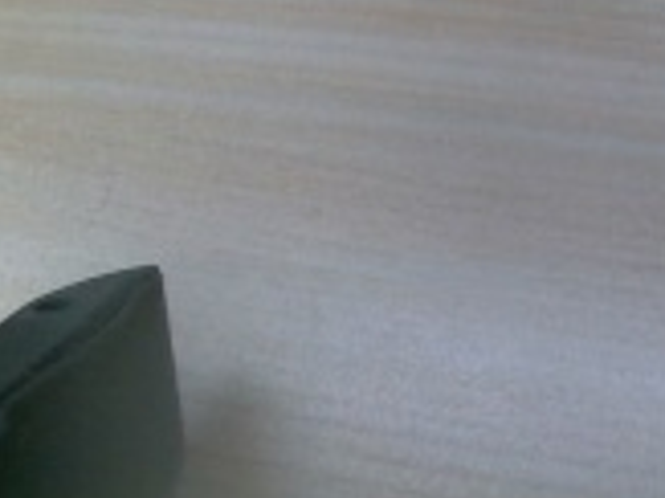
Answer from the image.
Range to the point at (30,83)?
About 13.4 cm.

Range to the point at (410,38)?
About 12.5 cm.

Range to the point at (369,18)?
About 12.8 cm.

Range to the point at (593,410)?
About 9.9 cm.

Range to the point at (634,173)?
About 11.0 cm.

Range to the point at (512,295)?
About 10.6 cm.

